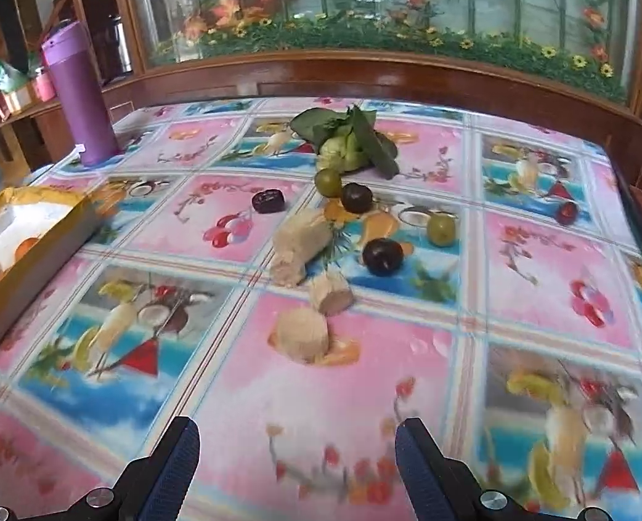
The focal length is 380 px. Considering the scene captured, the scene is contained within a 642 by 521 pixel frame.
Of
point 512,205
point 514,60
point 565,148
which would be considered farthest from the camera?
point 514,60

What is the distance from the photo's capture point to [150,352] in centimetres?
21.1

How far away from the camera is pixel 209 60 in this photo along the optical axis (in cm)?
120.4

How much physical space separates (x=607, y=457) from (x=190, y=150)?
0.513m

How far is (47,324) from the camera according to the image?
23.5 cm

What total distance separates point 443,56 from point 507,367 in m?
1.121

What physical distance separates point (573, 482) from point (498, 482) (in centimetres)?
4.5

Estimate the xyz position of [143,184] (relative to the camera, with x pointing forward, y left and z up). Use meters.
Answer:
(0.393, 0.198, 0.093)

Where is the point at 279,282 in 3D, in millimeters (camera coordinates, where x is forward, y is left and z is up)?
(247, 27, -14)

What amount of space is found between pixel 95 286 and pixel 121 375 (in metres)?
0.099

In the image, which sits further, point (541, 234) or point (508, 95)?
point (508, 95)

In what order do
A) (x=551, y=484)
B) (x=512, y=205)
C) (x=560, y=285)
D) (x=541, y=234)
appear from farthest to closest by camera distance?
1. (x=512, y=205)
2. (x=541, y=234)
3. (x=560, y=285)
4. (x=551, y=484)

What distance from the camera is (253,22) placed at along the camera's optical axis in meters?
1.123

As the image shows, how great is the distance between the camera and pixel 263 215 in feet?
1.035

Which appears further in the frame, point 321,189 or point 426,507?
point 321,189

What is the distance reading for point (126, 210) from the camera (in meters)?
0.352

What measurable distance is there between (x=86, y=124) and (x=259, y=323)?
0.434 metres

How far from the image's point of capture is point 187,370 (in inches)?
7.90

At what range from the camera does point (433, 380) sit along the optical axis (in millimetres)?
190

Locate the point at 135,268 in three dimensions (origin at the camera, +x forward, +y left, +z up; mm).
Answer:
(274, 145, -3)

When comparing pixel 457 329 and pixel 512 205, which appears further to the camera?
pixel 512 205

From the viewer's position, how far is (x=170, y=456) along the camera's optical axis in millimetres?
82

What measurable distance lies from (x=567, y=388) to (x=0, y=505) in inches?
13.50
